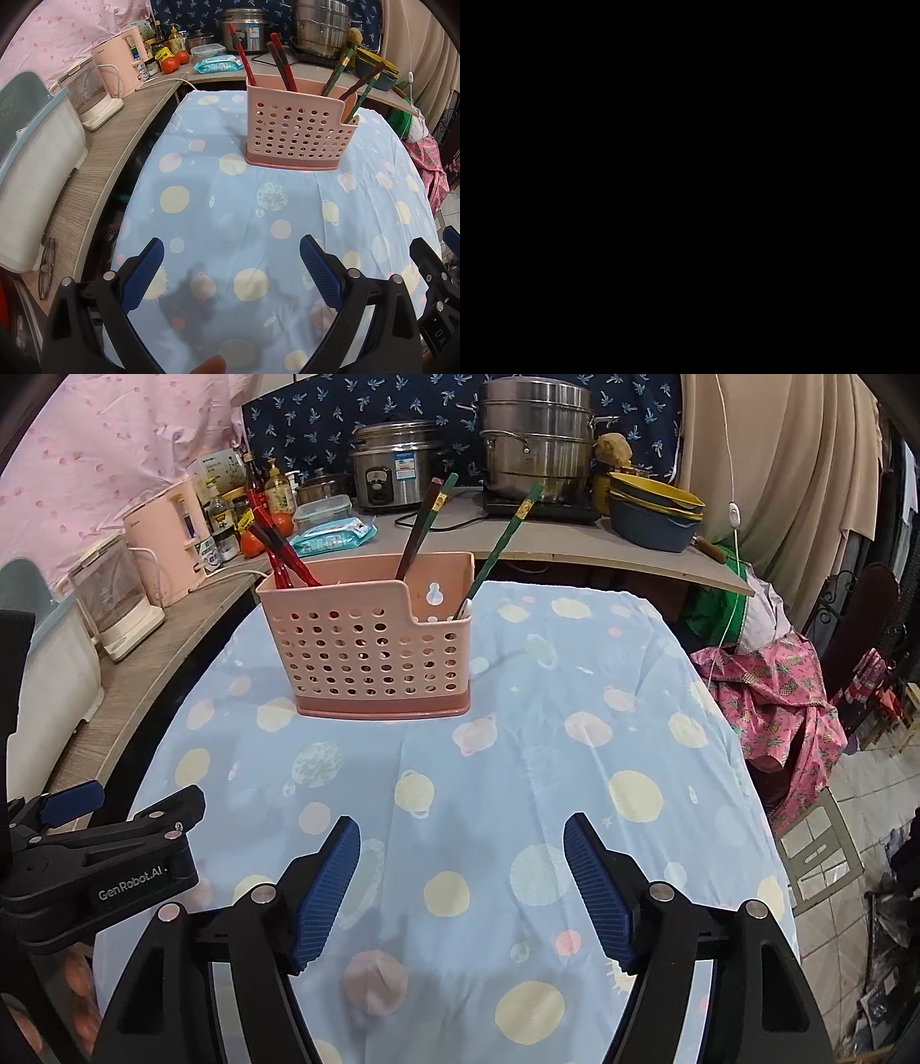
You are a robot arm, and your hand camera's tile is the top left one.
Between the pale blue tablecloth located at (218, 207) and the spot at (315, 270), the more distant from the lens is the pale blue tablecloth located at (218, 207).
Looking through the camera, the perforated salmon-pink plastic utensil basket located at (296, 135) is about 9.9 inches away.
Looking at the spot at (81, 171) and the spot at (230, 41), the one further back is the spot at (230, 41).
